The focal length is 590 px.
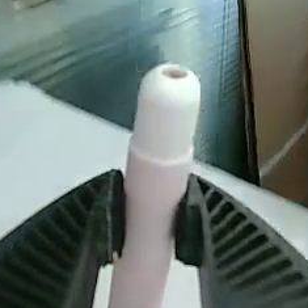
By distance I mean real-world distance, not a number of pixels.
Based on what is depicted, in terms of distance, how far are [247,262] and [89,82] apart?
1008 millimetres

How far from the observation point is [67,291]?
0.098m

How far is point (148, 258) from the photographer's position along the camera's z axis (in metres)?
0.142

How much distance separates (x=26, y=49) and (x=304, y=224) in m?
0.546

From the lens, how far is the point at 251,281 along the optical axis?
9.8 cm

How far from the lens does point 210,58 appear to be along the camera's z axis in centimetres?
138.6

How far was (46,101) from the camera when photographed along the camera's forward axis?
832 mm

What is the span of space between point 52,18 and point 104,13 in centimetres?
12.3

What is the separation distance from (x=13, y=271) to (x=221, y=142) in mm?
1473

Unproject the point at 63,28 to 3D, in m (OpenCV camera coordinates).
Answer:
(-0.155, -0.214, 0.996)

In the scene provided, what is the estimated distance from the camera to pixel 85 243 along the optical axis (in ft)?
0.364

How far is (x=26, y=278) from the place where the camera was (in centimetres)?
10.1

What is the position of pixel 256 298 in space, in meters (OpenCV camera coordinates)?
(0.016, 0.022, 0.095)

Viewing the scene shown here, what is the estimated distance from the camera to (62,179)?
68.6 cm

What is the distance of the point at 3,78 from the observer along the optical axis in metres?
0.930

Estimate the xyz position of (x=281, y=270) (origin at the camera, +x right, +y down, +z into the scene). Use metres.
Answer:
(0.021, 0.019, 0.101)
